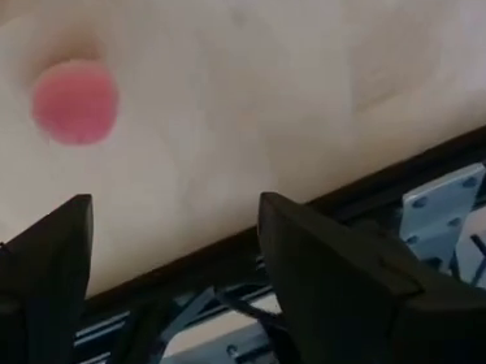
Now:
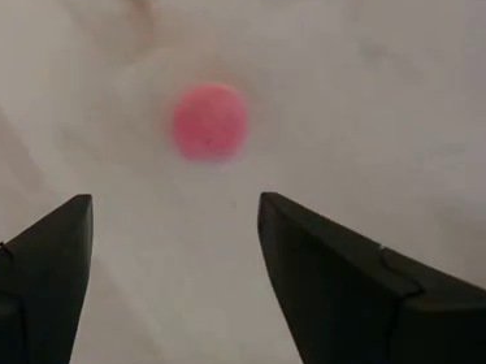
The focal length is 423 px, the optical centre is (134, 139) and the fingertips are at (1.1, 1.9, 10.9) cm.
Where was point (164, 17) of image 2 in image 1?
out of view
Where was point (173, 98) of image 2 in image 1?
[36, 68]
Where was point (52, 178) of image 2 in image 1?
out of view
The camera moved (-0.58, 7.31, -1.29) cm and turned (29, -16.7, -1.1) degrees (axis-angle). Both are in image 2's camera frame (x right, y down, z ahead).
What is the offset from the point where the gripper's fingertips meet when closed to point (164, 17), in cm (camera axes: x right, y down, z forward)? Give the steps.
Same point in image 1: out of view, so can't triangulate
Estimated depth ≈ 16.8 cm
Right of the camera = (x − centre x) × depth / focal length = (164 − 134) × 16.8 / 423 = 1.2 cm
Down from the camera = (y − centre y) × depth / focal length = (17 − 139) × 16.8 / 423 = -4.8 cm
From the fingertips = (right, down, depth) − fingertips = (1.2, -4.8, 16.8) − (1.1, 1.9, 10.9) = (0.1, -6.7, 5.9) cm
Between the fingers? no
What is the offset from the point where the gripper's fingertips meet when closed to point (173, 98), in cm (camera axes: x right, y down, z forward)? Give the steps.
Same point in image 1: (36, 68)
Lens distortion: small
Corrected for the turn = (36, 68) rotated by (-29, 16.7, 1.1) degrees = (161, 289)
Disparity in y = 289 − 98 = 191 px
Pixels from centre = 289 − 139 = 150 px
Depth = (focal length × move down − pixels from centre × move ahead) / disparity = (423 × 7.31 − 150 × (-1.29)) / 191 = (3092.13 − (-193.5)) / 191 = 3285.63 / 191 = 17.2 cm
Right of the camera = (x − centre x) × depth / focal length = (173 − 134) × 17.2 / 423 = 1.6 cm
Down from the camera = (y − centre y) × depth / focal length = (98 − 139) × 17.2 / 423 = -1.7 cm
From the fingertips = (right, down, depth) − fingertips = (1.6, -1.7, 17.2) − (1.1, 1.9, 10.9) = (0.5, -3.6, 6.3) cm
Between the fingers? no
